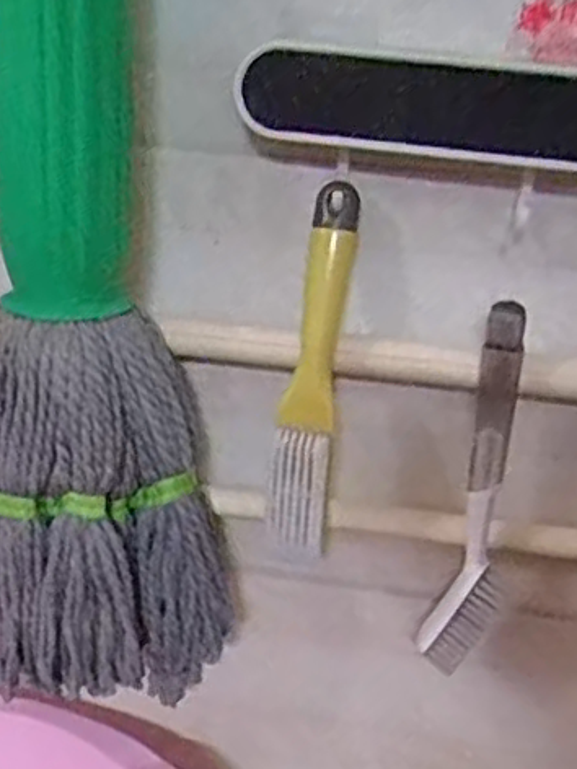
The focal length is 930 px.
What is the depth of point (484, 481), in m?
0.55
